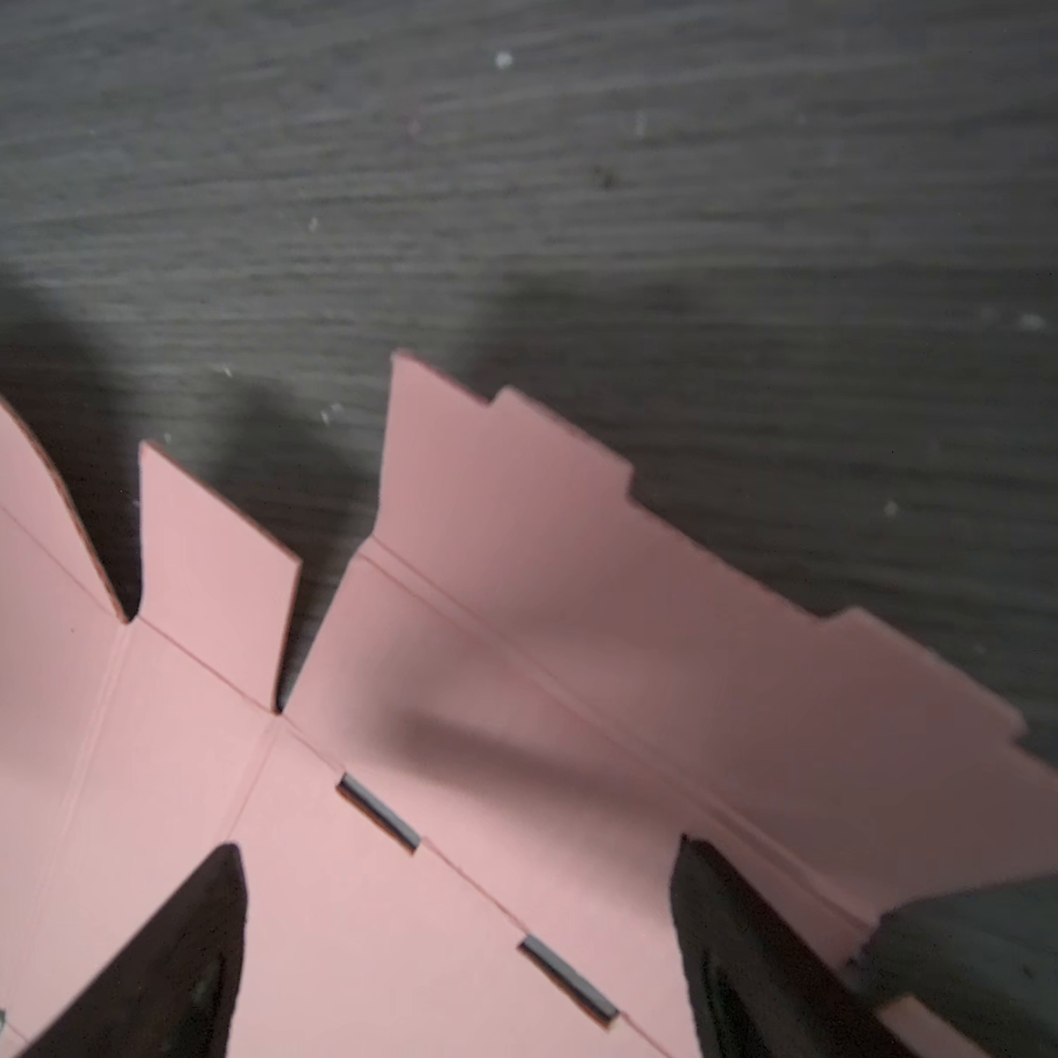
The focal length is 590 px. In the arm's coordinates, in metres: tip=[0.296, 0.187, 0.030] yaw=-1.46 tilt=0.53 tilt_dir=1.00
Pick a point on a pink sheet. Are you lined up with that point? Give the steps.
Pink sheet: pixel (576, 696)
Going straight down, the gripper lands at: (493, 815)
Error right in the picture ≈ 0.015 m
Error up in the picture ≈ 0.024 m
Picture right, in the arm's axes = (cos(yaw), sin(yaw)) = (cos(-1.46), sin(-1.46)) = (0.111, -0.994)
Picture up, in the arm's axes = (-sin(yaw), cos(yaw)) = (0.994, 0.111)
Move = error right * picture right + error up * picture up = 0.015 * (0.111, -0.994) + 0.024 * (0.994, 0.111) = (0.026, -0.012) m
Target = tip + move = (0.296, 0.187) + (0.026, -0.012) = (0.322, 0.175) m
Distance to move = sqrt(0.026^2 + (-0.012)^2) = 0.029 m
Lined up (within 0.02 m)? 0.029 >= 0.02, so no
